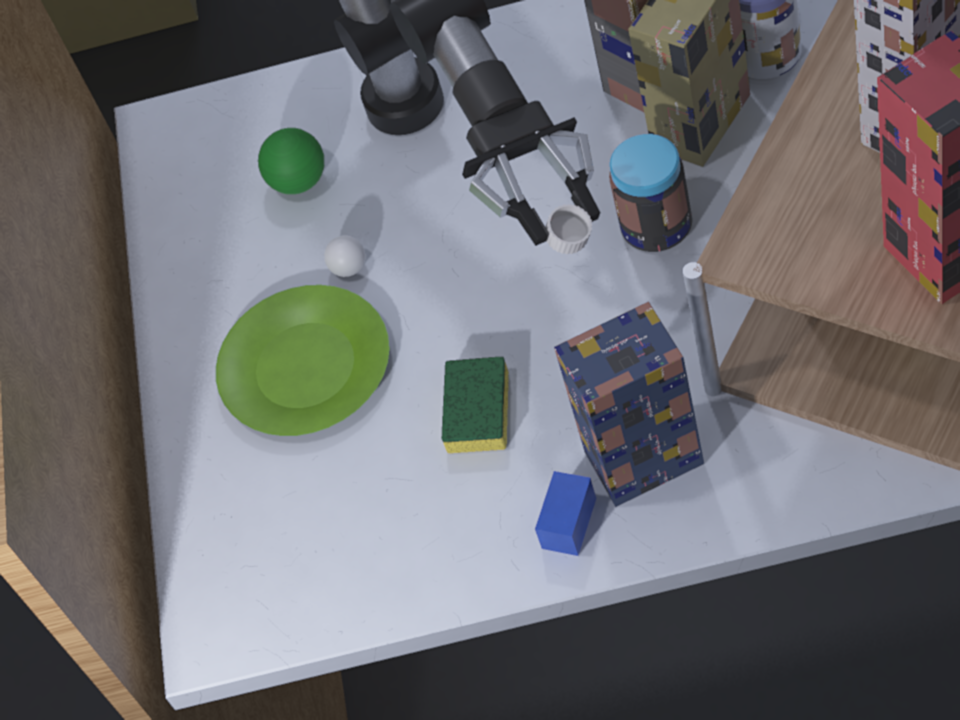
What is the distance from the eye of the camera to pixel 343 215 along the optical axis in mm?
2007

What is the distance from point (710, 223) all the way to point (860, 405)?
25.4cm

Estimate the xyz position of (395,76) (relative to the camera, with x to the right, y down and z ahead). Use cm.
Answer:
(-8.3, -28.0, 199.5)

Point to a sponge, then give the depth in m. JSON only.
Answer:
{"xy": [475, 405], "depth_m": 1.824}

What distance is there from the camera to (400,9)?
1767 mm

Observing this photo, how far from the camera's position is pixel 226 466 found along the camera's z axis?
187.2 centimetres

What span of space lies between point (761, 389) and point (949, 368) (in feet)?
0.54

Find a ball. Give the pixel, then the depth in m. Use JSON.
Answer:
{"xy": [291, 161], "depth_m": 1.980}

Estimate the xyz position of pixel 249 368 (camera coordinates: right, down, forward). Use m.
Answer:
(-0.219, 0.008, 1.919)

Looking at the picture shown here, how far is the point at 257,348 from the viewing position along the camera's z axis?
193.0cm

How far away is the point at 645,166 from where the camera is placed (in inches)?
72.39

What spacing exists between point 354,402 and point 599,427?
29.7 cm

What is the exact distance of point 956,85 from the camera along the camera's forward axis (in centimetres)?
144.9

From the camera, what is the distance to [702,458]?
69.61 inches

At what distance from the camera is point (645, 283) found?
1.89 m

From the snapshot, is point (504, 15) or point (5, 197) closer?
point (5, 197)

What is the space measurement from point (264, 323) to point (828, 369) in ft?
1.76

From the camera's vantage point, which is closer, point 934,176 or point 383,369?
point 934,176

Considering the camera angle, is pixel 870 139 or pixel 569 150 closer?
pixel 870 139
